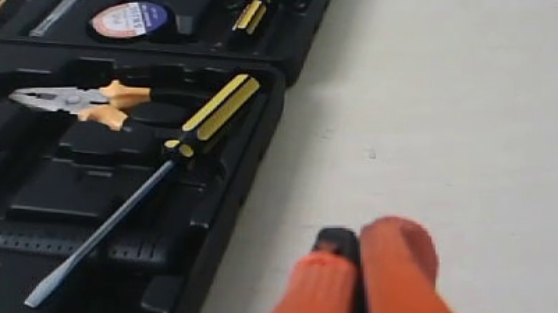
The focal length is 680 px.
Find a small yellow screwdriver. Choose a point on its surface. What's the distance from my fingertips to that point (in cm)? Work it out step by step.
Where the fingertips would meet: pixel (359, 274), depth ≈ 12.0 cm
Small yellow screwdriver: pixel (180, 149), depth ≈ 37.2 cm
Forward = object depth - fingertip depth = 37.2 - 12.0 = 25.2 cm
Right of the fingertips ≈ -9.8 cm
Down from the fingertips ≈ -0.1 cm
Straight-line distance = √(forward² + right² + down²) = √(25.2² + (-9.8)² + (-0.1)²) = 27.0 cm
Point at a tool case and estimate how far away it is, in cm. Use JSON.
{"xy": [20, 182], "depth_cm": 38.8}
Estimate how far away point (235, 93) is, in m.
0.415
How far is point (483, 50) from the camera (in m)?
0.524
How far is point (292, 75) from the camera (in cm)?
47.7
